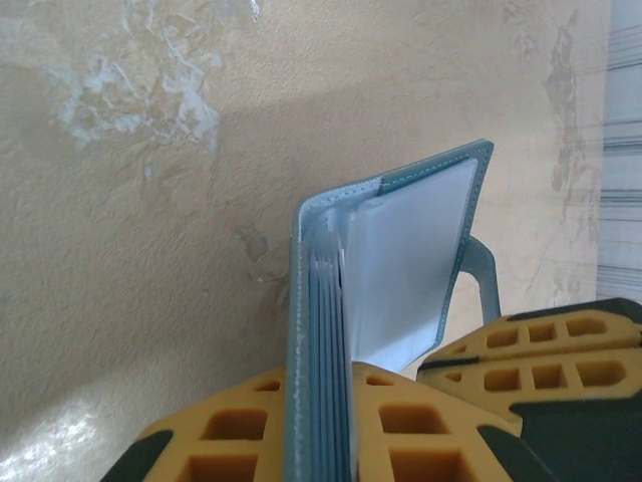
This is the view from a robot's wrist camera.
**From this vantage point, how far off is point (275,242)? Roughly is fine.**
0.14 m

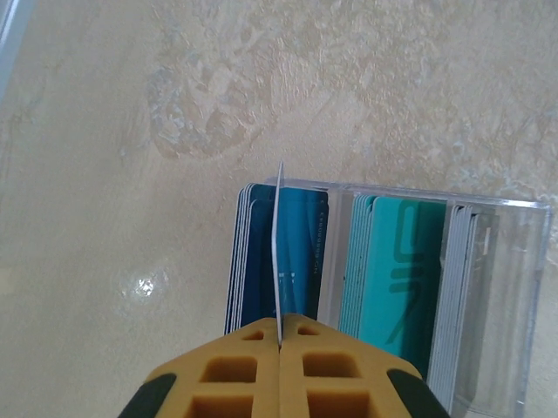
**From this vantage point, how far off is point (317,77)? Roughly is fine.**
0.18 m

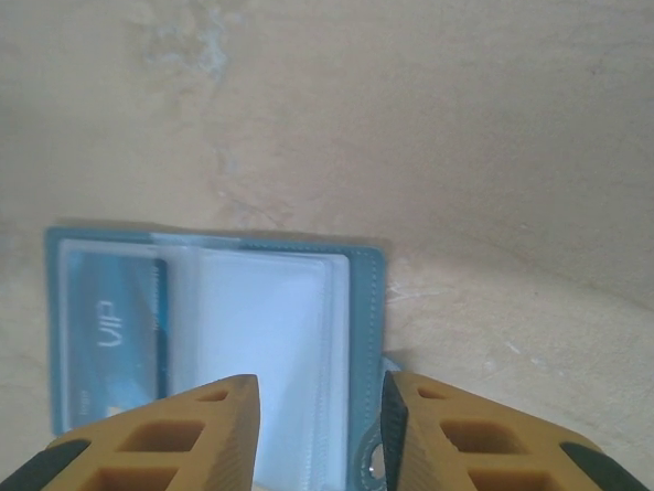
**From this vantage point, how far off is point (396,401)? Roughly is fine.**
0.08 m

